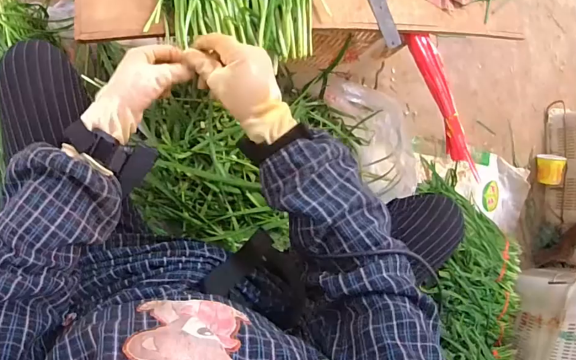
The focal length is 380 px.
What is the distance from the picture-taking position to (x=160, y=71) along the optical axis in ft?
1.215

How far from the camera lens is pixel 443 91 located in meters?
0.641

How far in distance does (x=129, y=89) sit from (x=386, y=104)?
21.00 inches

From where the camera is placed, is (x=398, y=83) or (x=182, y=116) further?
(x=398, y=83)

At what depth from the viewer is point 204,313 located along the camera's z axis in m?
0.283

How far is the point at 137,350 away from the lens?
0.690ft

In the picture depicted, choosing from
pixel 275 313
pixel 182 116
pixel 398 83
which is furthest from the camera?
pixel 398 83

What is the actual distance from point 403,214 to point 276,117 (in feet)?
0.862

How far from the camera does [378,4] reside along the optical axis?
0.568 meters

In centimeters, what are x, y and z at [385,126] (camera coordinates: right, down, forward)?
(20.3, -10.1, 75.4)

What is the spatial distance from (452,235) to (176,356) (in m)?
0.431

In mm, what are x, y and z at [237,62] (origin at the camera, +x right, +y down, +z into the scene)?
(-50, -120, 370)

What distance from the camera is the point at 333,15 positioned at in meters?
0.548

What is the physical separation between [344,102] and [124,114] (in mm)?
536

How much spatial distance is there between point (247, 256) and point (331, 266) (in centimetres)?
11.9

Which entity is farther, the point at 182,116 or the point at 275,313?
the point at 182,116

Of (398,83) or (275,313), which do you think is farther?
(398,83)

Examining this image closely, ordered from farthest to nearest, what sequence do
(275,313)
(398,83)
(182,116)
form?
(398,83)
(182,116)
(275,313)

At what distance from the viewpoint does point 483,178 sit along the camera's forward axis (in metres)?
1.194

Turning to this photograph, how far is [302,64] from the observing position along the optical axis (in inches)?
27.44

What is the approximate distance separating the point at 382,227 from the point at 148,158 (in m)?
0.261

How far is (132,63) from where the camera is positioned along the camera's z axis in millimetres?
370

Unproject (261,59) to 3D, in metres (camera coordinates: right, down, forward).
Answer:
(-0.026, -0.125, 0.380)
